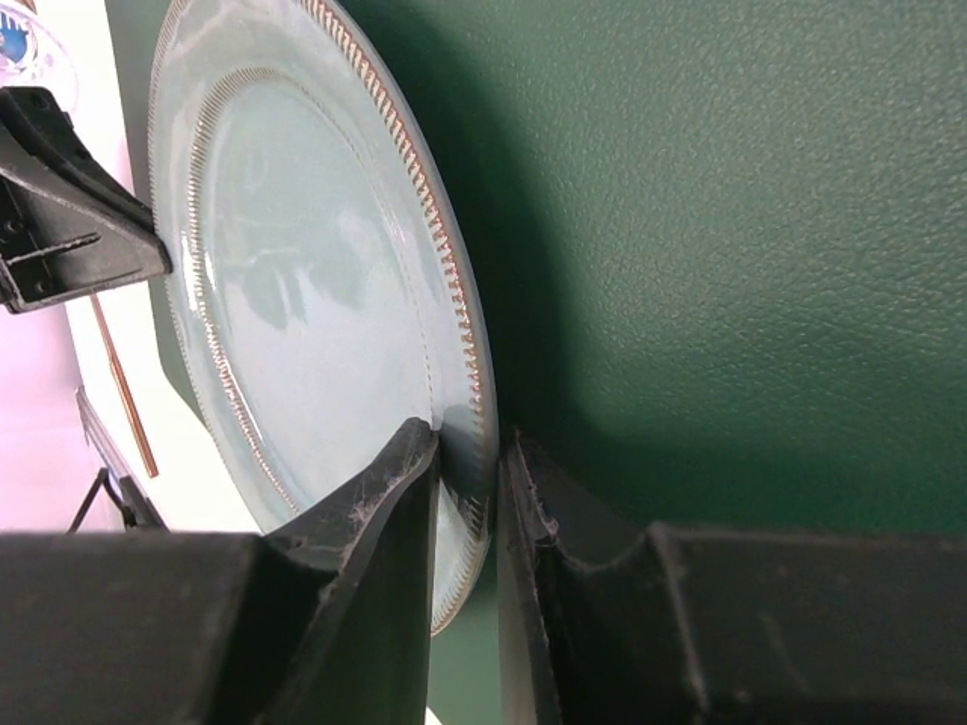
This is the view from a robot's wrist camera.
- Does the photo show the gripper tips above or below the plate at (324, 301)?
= Below
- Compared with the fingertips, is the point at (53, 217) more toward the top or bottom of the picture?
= Top
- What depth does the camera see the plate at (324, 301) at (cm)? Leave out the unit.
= 19.2
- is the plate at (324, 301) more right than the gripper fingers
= No
